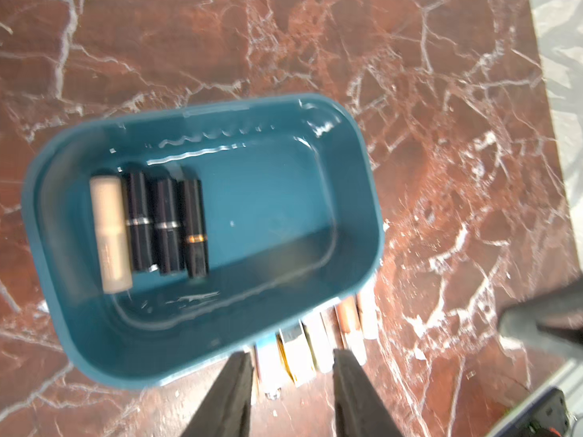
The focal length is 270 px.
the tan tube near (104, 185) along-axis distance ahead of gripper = 13 centimetres
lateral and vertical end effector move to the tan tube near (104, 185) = left: 14 centimetres, up: 1 centimetre
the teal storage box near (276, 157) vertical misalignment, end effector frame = up: 1 centimetre
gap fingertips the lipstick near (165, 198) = 18 centimetres
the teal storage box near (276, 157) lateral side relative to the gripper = left
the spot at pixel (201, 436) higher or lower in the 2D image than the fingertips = lower
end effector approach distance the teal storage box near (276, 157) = 21 centimetres
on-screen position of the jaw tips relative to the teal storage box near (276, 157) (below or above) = below
